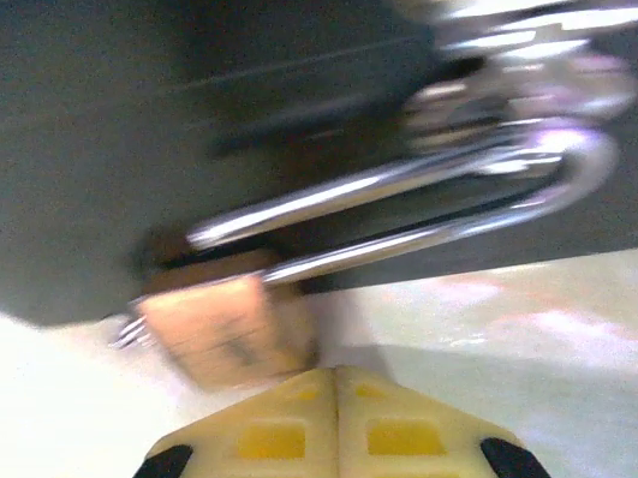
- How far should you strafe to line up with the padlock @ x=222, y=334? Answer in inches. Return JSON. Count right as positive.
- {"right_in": -0.8}
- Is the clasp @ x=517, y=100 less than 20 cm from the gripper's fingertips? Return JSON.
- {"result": true}
